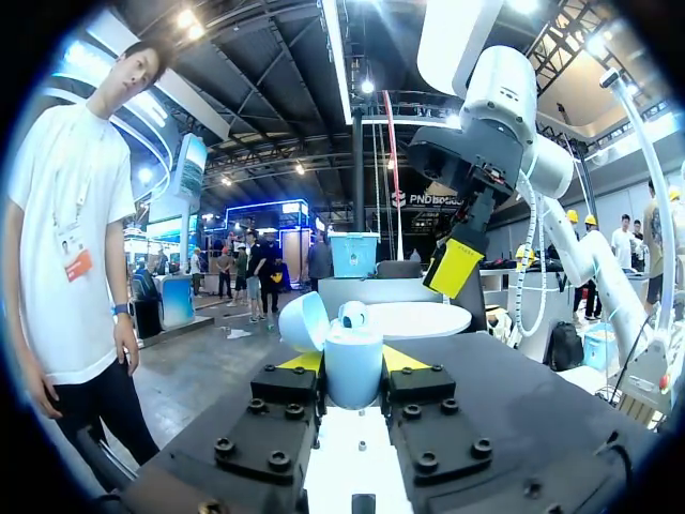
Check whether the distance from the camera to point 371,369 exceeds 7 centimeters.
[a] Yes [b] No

a

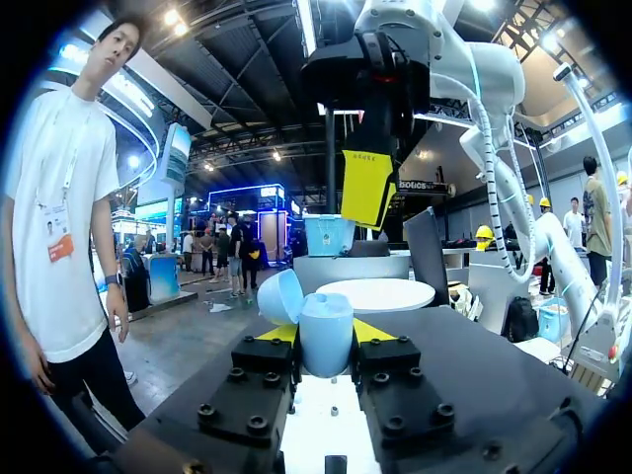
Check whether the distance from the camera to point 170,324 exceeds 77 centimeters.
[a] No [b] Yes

b

